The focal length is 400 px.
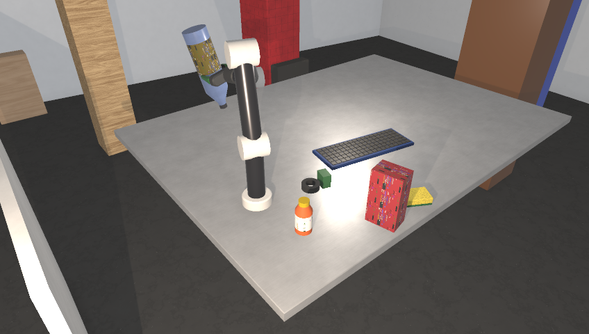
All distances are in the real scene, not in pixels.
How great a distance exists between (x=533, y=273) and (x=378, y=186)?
121.6 centimetres

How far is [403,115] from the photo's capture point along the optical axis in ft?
5.521

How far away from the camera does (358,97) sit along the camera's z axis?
1843 mm

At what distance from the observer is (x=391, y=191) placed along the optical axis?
101.7 centimetres

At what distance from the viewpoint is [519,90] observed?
1.979m

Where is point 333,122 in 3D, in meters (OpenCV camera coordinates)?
(0.160, -0.180, 1.622)

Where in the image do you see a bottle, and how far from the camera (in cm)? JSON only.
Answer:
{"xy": [303, 217], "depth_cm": 102.9}

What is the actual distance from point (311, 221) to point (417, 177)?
44.5cm

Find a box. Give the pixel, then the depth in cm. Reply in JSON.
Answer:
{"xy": [388, 195], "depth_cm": 102.8}

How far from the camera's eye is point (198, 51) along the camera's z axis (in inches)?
54.66

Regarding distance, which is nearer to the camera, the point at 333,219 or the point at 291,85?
the point at 333,219

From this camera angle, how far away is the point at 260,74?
128.9cm

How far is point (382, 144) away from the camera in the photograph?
144.1 cm

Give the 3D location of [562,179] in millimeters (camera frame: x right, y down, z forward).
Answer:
(1629, 74, 2413)

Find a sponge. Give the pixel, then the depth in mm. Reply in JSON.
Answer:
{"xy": [419, 197], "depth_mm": 1164}

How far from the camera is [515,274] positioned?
1785mm

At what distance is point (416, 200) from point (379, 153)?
28.8cm

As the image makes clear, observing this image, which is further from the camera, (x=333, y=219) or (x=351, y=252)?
(x=333, y=219)

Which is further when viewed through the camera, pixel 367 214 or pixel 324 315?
pixel 324 315

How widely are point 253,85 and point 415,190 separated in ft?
1.878
